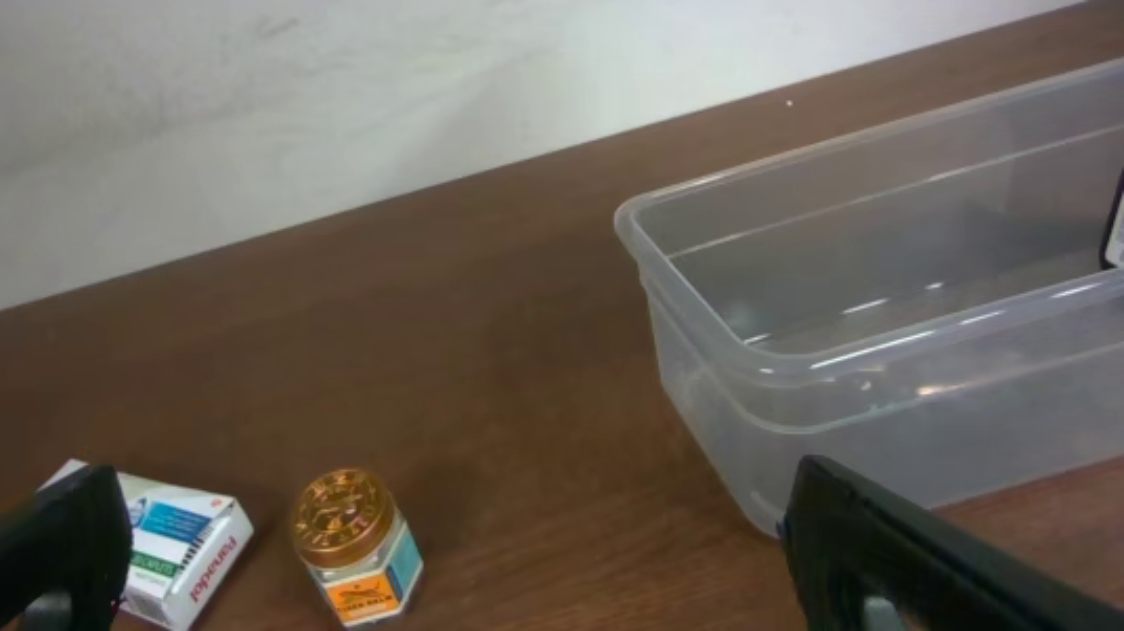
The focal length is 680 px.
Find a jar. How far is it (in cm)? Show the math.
Position in the image: (357, 548)
Edges: (310, 571), (402, 522)
Span in pixels = √((402 − 310)² + (571 − 522)²) = 104 px
Physical span ≈ 3.8 cm
Distance = focal length × physical span / span in pixels = 680 × 3.8 / 104 = 24.8 cm
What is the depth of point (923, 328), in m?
0.203
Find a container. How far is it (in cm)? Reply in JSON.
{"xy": [888, 305], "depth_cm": 35.5}
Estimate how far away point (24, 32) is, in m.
0.520
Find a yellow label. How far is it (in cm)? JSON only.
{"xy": [365, 598], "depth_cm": 26.2}
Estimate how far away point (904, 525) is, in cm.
7.2
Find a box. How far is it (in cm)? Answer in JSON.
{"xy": [189, 523], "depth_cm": 30.2}
